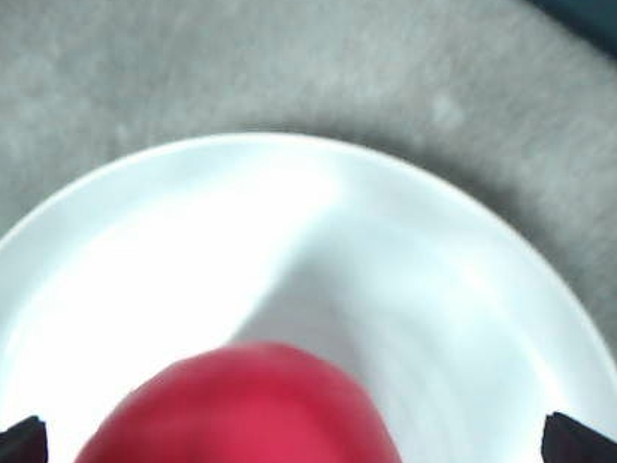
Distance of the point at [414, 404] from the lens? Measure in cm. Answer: 17.2
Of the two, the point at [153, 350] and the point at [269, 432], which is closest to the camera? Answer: point at [269, 432]
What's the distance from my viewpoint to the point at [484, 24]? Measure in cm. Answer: 18.1
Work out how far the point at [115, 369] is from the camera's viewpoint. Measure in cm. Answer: 18.2
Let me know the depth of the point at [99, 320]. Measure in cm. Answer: 18.3
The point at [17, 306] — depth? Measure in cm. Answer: 18.1
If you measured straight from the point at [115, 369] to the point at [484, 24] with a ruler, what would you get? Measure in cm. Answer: 13.5
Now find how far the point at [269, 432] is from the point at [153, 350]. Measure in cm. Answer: 7.6
